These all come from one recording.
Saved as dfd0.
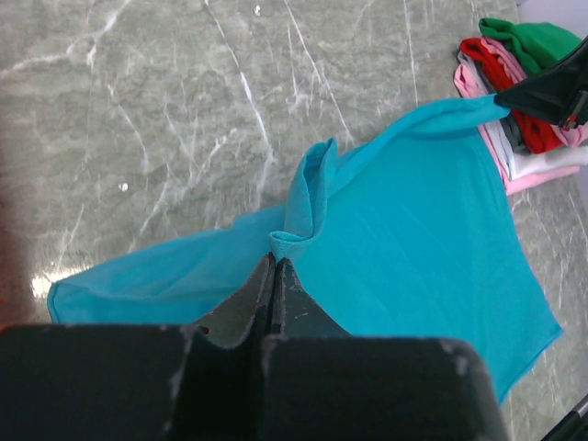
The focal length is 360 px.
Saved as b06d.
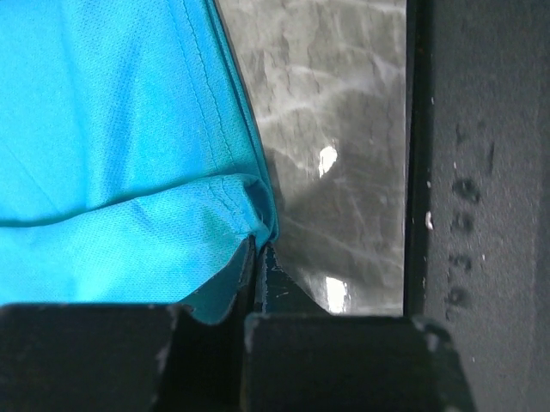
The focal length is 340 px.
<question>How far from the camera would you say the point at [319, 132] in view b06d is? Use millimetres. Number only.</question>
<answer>129</answer>
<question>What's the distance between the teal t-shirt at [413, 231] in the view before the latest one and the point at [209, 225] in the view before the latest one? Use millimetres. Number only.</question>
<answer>256</answer>
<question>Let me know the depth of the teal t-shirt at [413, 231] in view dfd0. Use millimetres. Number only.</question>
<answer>447</answer>
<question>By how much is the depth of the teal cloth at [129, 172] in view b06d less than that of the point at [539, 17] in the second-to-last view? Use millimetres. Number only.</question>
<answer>547</answer>
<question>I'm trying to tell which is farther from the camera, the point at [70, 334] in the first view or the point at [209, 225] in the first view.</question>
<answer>point at [209, 225] in the first view</answer>
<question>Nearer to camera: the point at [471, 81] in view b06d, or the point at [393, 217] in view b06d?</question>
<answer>point at [471, 81] in view b06d</answer>
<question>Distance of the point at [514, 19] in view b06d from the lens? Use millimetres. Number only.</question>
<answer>96</answer>
